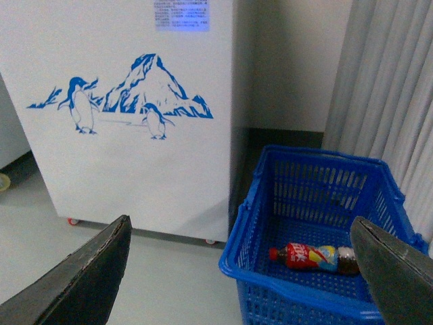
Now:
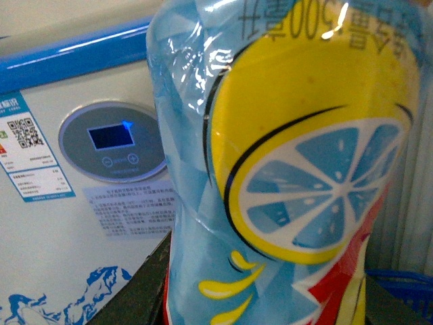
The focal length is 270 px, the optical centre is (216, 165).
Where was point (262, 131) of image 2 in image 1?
out of view
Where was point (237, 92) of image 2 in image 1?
out of view
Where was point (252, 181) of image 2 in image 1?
out of view
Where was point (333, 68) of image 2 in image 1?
out of view
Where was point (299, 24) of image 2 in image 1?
out of view
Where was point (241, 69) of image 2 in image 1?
out of view
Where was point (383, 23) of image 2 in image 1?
out of view
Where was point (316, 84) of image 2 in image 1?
out of view
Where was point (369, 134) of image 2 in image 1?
out of view
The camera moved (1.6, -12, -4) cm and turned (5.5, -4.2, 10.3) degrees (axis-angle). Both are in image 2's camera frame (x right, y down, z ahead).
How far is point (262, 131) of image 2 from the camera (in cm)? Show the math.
In image 1: out of view, so can't triangulate
Depth ≈ 5.8 cm
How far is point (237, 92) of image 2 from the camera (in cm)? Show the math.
In image 1: out of view, so can't triangulate
Depth ≈ 5.8 cm
